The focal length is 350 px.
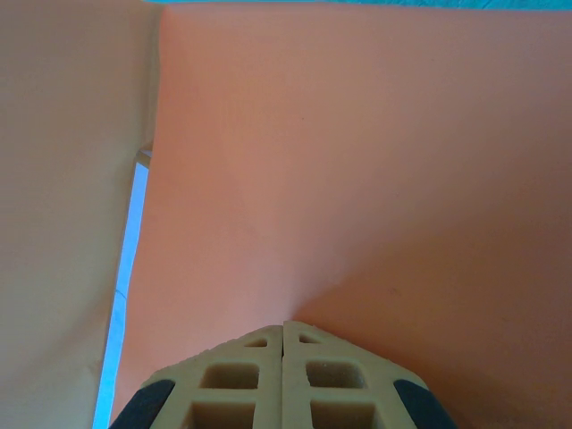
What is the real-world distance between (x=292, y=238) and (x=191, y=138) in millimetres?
47

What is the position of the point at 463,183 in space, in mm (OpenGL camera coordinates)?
(34, 6, -67)

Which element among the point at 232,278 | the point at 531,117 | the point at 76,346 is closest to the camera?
the point at 531,117

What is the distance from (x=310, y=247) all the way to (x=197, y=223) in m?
0.043

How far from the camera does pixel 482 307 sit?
2.62 inches

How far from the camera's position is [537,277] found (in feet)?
0.201

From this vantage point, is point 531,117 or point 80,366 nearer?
point 531,117

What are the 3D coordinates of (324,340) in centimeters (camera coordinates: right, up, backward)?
(0.9, -2.9, -8.0)

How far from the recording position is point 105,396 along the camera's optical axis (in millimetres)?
162

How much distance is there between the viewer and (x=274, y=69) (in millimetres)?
90

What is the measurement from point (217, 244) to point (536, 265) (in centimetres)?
8.0

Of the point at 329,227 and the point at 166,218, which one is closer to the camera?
the point at 329,227

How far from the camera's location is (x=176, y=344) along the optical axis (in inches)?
4.95

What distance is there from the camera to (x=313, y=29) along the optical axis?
0.082m

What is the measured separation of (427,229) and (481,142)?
0.75 inches

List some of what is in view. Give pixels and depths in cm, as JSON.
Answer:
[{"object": "paper", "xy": [357, 161], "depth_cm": 8.0}]

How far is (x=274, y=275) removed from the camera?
3.78 inches

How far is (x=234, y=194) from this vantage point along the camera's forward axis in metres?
0.102
